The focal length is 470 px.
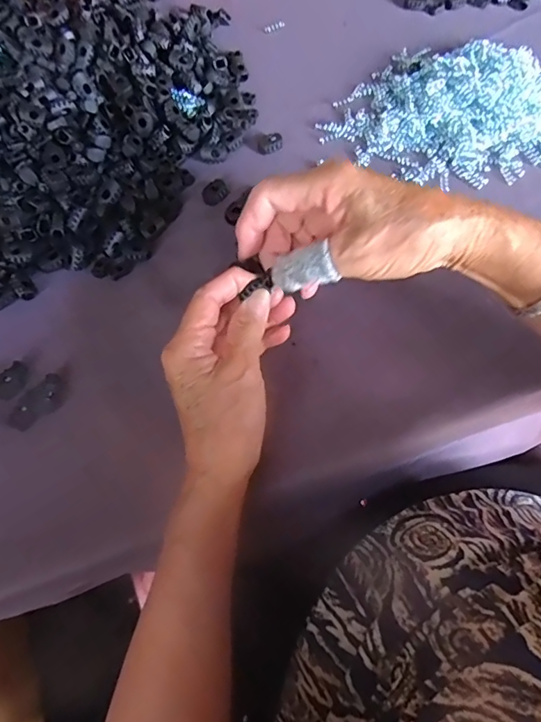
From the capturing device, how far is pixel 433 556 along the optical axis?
0.31 metres

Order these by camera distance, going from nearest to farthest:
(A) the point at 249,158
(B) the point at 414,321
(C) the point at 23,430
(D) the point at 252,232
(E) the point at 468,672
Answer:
(E) the point at 468,672 → (D) the point at 252,232 → (C) the point at 23,430 → (B) the point at 414,321 → (A) the point at 249,158

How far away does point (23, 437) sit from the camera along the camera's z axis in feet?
1.09

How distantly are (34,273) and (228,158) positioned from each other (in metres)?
0.19

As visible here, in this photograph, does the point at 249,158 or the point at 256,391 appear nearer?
the point at 256,391

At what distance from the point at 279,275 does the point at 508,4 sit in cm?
44.0

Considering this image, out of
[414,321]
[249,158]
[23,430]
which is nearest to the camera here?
[23,430]

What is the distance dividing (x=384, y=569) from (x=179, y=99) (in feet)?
1.35

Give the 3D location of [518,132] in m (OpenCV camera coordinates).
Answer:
(0.218, -0.201, 0.416)

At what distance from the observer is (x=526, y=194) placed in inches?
16.27

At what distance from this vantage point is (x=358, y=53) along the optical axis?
46.5cm

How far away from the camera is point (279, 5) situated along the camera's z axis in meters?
0.48

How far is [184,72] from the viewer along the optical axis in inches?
16.53

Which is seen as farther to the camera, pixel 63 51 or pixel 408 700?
pixel 63 51

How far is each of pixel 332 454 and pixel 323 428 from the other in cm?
2.1

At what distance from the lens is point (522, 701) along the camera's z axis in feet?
0.68

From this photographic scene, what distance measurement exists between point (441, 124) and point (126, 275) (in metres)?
0.30

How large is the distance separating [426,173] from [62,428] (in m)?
0.36

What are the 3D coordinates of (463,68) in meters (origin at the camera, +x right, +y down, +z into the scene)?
(0.172, -0.261, 0.421)

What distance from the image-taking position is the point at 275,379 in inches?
13.80

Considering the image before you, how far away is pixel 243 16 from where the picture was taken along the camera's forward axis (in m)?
0.47

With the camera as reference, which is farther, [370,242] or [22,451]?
[22,451]

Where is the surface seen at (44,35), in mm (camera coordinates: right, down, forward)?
(-193, -277, 402)
